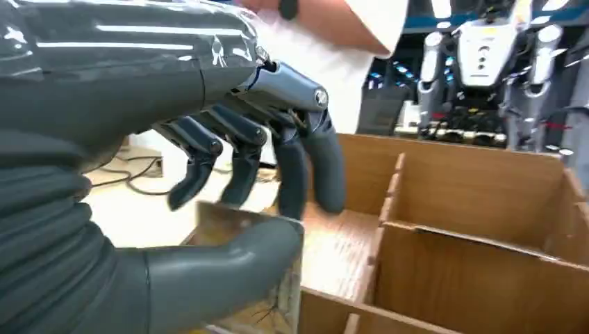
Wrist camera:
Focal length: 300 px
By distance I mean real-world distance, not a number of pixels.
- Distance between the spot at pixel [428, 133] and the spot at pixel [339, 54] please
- Just about 48.9 in.
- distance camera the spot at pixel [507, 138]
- Somewhere near 60.4 in.
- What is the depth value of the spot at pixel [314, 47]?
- Roughly 26.6 in.
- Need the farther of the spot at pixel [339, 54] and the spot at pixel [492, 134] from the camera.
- The spot at pixel [492, 134] is further.
